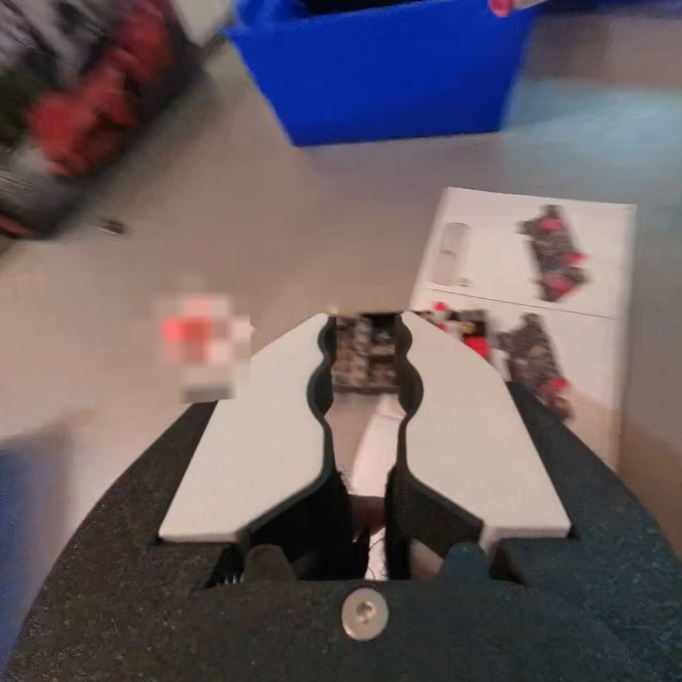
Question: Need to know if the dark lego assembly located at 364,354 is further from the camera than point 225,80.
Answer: no

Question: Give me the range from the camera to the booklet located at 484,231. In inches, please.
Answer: 10.8 in from the camera.

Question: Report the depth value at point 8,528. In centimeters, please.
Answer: I'd say 25.4 cm.

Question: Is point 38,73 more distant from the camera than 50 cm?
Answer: no

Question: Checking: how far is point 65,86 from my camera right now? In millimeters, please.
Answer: Depth: 347 mm.

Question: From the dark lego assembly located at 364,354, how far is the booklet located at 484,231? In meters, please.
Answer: Estimated: 0.129 m.

